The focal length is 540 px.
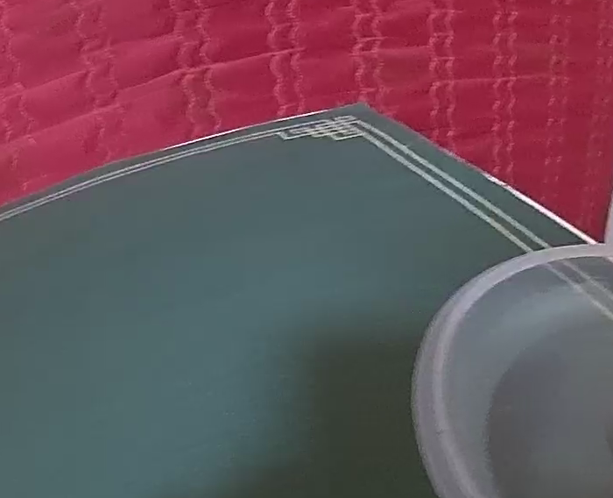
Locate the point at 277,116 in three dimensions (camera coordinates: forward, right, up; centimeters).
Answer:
(61.3, -3.6, 15.4)

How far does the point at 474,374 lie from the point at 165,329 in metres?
0.17

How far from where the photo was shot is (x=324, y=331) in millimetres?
276

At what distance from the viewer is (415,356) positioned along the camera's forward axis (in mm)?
252

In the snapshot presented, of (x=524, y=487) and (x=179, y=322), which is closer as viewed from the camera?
(x=524, y=487)

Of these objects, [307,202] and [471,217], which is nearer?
[471,217]

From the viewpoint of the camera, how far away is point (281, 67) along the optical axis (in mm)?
591

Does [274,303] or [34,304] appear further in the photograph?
[34,304]

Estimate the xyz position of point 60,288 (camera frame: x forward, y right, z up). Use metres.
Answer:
(0.349, -0.171, -0.019)

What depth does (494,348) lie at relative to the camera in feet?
0.75

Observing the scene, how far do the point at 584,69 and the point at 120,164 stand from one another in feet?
2.15

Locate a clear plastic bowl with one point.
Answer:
[456,433]

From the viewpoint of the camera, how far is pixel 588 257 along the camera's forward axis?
0.860 feet

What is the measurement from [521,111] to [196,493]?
0.69 m

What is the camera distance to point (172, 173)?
499mm

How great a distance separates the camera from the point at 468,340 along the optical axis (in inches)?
8.51

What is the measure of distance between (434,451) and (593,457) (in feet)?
0.26

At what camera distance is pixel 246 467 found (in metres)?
0.21
